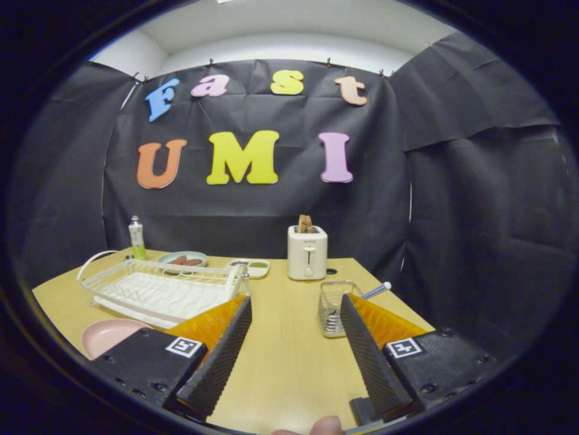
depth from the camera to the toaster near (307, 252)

Roughly 22.8 inches

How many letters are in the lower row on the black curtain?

Three letters

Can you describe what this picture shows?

A two-jawed gripper reaches over a light wooden table holding kitchen items, with colourful letters on a black curtain behind it.

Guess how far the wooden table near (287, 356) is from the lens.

Roughly 9.0 inches

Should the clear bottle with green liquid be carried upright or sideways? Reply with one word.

Upright

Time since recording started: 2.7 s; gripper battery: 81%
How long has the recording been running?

2.7 s

